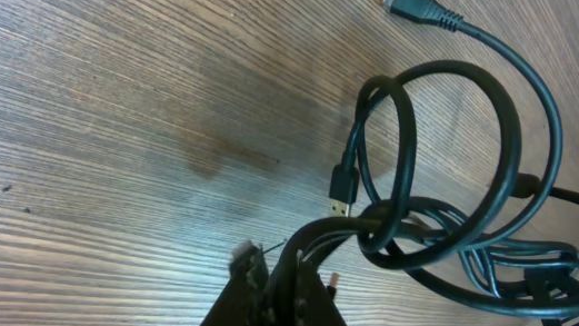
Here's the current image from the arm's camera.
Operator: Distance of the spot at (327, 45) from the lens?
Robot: 8.2 inches
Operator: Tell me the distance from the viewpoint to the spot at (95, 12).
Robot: 5.8 inches
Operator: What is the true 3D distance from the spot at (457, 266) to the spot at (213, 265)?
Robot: 13.3 inches
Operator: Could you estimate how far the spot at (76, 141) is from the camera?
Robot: 6.8 inches
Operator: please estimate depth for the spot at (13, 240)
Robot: 7.2 inches
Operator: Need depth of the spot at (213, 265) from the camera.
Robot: 10.3 inches
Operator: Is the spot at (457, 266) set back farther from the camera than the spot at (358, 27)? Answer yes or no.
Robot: yes
